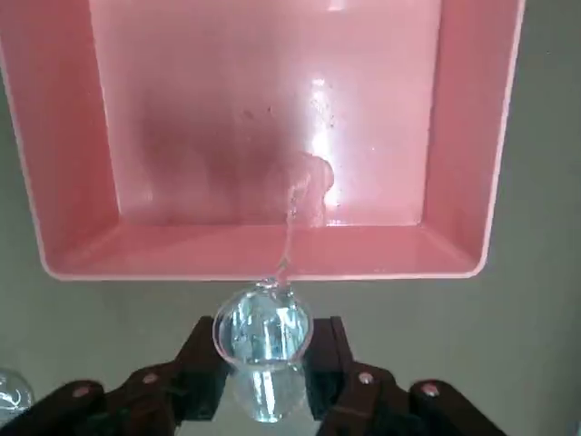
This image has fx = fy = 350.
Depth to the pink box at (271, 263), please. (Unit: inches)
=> 10.8
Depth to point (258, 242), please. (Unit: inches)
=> 12.3
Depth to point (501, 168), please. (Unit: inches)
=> 13.4
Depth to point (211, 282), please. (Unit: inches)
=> 14.5
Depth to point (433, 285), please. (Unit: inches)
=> 14.7
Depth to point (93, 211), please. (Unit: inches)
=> 12.0
